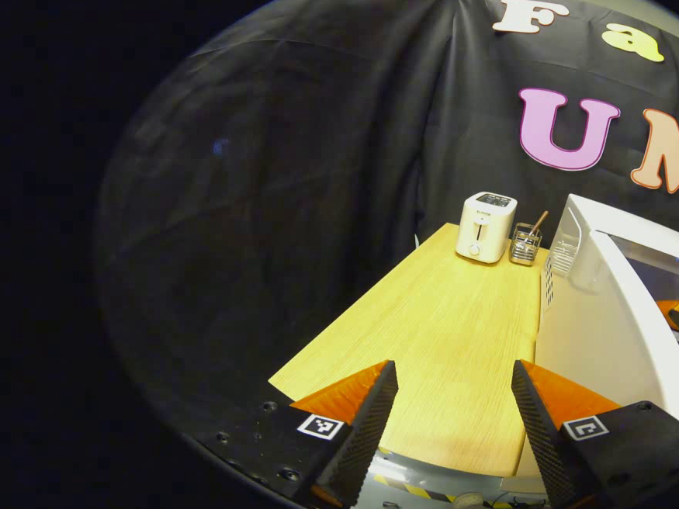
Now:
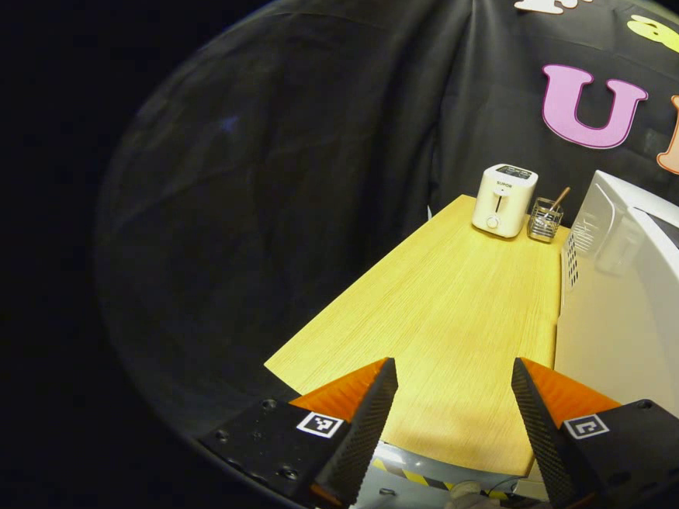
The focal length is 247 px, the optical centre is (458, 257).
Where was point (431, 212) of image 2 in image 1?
[418, 240]
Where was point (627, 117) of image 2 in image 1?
[600, 136]
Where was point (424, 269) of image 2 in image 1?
[412, 295]
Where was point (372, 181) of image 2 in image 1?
[361, 212]
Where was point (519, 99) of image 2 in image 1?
[497, 126]
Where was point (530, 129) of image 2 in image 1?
[509, 156]
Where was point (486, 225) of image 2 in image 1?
[469, 252]
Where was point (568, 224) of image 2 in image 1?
[547, 246]
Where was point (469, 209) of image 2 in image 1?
[453, 237]
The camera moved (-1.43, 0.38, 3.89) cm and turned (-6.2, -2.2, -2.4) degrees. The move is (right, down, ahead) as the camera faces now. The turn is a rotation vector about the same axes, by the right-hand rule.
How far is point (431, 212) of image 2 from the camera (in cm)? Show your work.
Match in image 1: (418, 240)
Lens distortion: too large to triangulate
Depth ~ 91.4 cm
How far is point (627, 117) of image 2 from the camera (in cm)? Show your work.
Match in image 1: (600, 136)
Lens distortion: too large to triangulate
Depth ~ 48.0 cm
